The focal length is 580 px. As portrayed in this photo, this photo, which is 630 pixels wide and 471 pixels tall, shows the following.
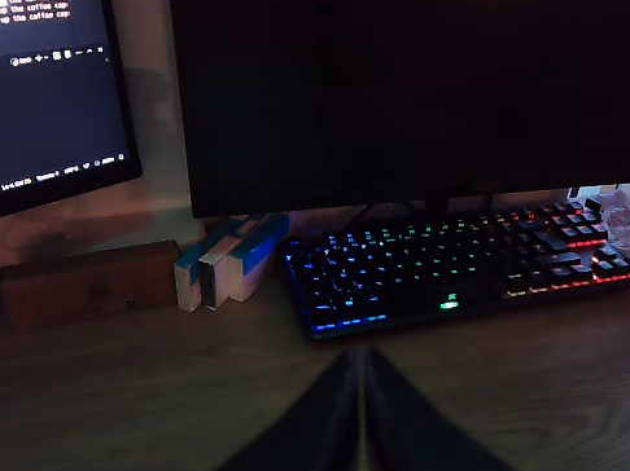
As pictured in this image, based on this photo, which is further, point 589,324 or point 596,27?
point 589,324

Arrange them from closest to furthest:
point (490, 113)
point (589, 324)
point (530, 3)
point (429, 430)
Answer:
point (429, 430)
point (530, 3)
point (490, 113)
point (589, 324)

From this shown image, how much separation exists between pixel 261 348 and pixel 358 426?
16.17 inches

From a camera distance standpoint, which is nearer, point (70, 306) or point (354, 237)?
point (70, 306)

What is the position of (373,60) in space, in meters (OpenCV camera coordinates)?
(0.046, -0.138, 0.458)

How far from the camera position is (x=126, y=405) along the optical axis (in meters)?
0.458

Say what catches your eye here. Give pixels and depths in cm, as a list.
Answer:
- dark monitor (436, 51): 46.4 cm
- lit keyboard (462, 264): 56.7 cm

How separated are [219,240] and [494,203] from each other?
0.331m

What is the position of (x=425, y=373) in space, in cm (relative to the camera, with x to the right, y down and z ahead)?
(9.4, 11.8, 49.5)

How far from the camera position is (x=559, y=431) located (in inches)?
17.49

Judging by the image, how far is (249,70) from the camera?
1.453ft

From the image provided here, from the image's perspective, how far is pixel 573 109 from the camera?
521 mm

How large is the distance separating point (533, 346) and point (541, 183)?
0.510 feet

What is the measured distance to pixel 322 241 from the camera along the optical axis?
58.8 cm

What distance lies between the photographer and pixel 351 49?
0.450 m

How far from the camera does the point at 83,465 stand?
1.357 ft

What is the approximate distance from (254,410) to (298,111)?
0.782 feet

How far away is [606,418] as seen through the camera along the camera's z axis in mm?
456
